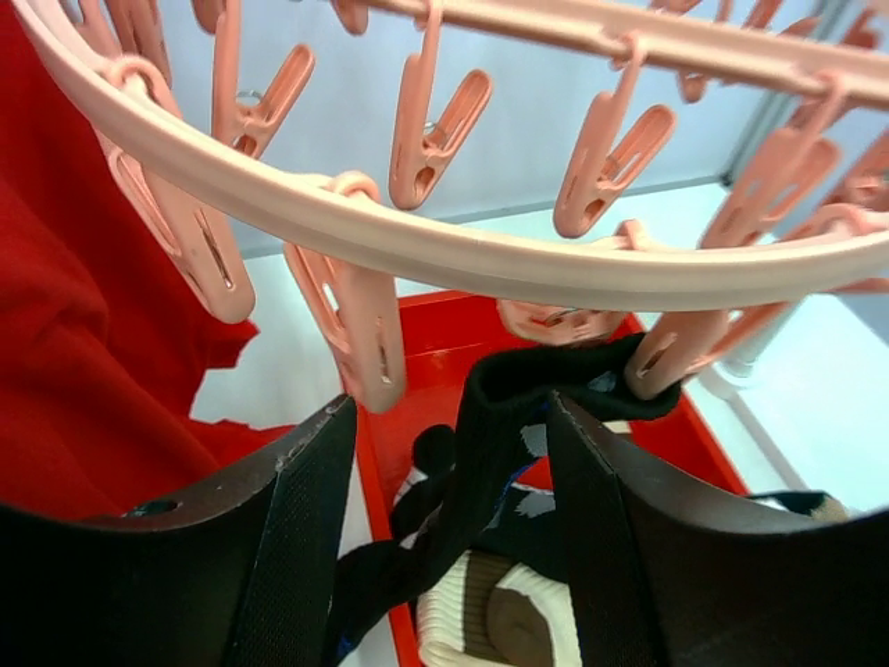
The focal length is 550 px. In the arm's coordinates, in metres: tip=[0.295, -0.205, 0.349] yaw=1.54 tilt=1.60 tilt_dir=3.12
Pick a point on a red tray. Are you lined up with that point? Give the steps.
Red tray: at (452, 327)
Where the gripper would land if it went straight down: (446, 403)
Error right in the image ≈ 0.029 m
Error up in the image ≈ 0.293 m
Image right, in the arm's axes = (cos(yaw), sin(yaw)) = (cos(1.54), sin(1.54)) = (0.031, 1.000)
Image up, in the arm's axes = (-sin(yaw), cos(yaw)) = (-1.000, 0.031)
Move = error right · image right + error up · image up = 0.029 · (0.031, 1.000) + 0.293 · (-1.000, 0.031) = (-0.292, 0.038) m
New position = tip + move = (0.295, -0.205) + (-0.292, 0.038) = (0.003, -0.167) m
Distance to move = √((-0.292)² + 0.038²) = 0.294 m
Lined up (within 0.02 m)? 0.294 ≥ 0.02, so no
